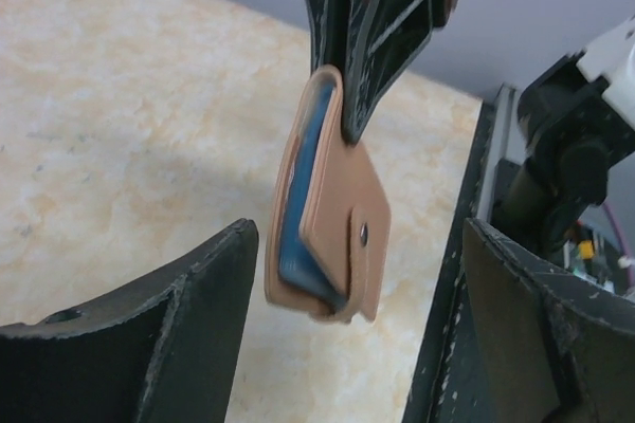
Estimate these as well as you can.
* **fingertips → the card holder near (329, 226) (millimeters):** 13
